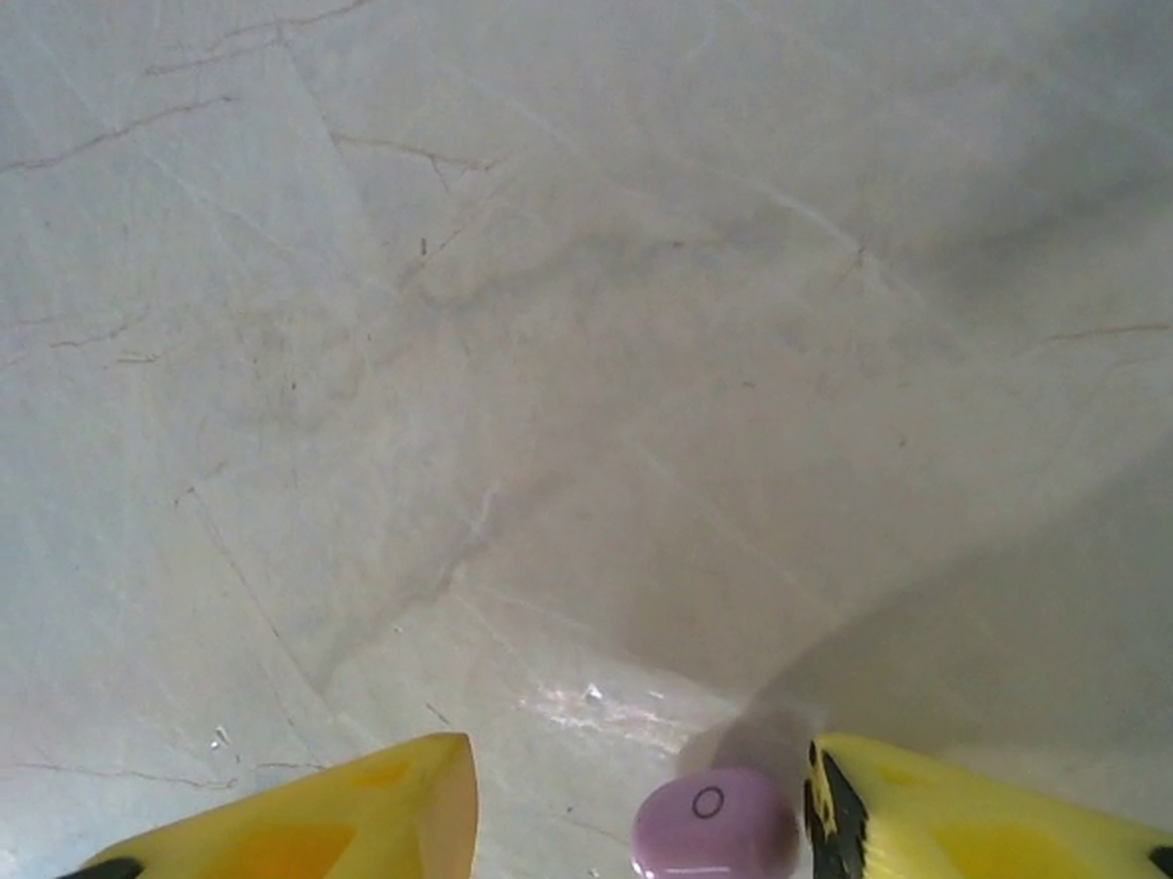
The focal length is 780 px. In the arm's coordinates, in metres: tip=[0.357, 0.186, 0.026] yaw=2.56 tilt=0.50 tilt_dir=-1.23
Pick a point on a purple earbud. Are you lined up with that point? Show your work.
Purple earbud: pixel (712, 832)
Where the gripper would land: (679, 723)
Error right in the picture ≈ 0.009 m
Error up in the picture ≈ -0.008 m
Picture right, in the arm's axes = (cos(yaw), sin(yaw)) = (cos(2.56), sin(2.56)) = (-0.836, 0.549)
Picture up, in the arm's axes = (-sin(yaw), cos(yaw)) = (-0.549, -0.836)
Move = error right × picture right + error up × picture up = 0.009 × (-0.836, 0.549) + (-0.008) × (-0.549, -0.836) = (-0.003, 0.012) m
Goal = tip + move = (0.357, 0.186) + (-0.003, 0.012) = (0.354, 0.198) m
Length of the move = √((-0.003)² + 0.012²) = 0.012 m
Lined up (within 0.02 m)? 0.012 < 0.02, so yes
